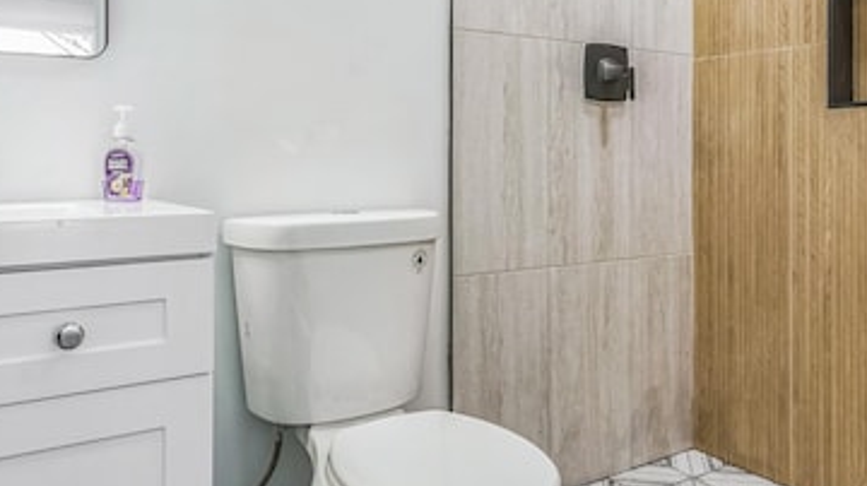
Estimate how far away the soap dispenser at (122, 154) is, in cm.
145.9
